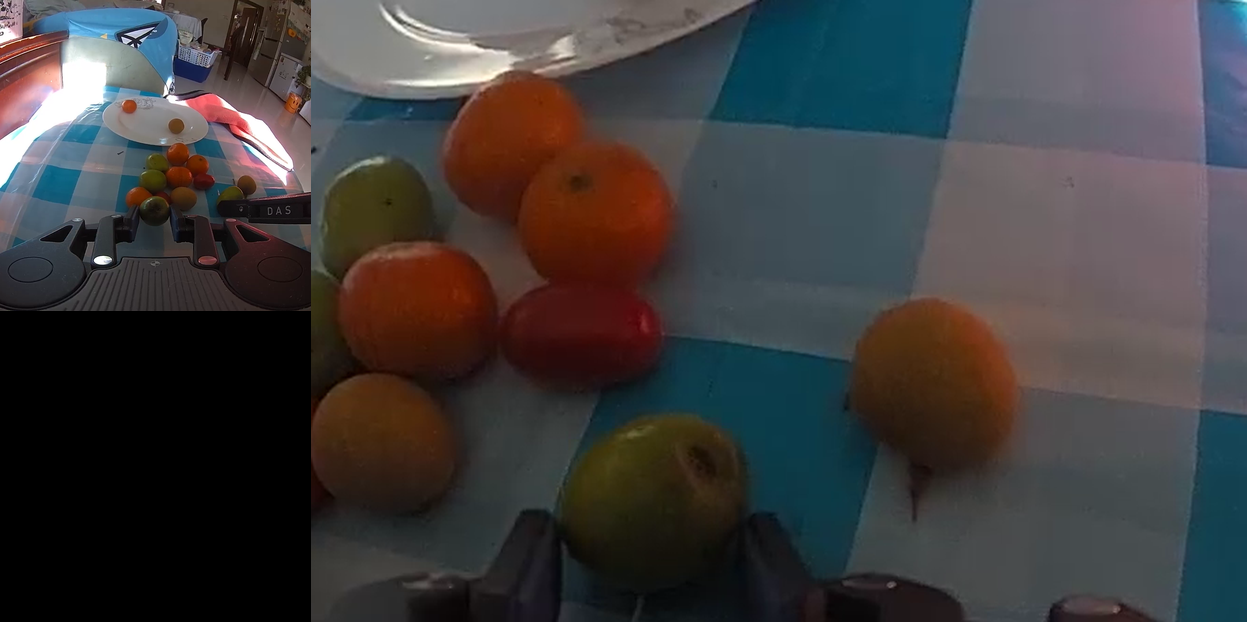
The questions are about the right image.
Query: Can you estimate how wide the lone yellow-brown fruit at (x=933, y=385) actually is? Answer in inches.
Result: 1.1 in.
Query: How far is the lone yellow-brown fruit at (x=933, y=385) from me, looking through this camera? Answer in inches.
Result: 6.3 in.
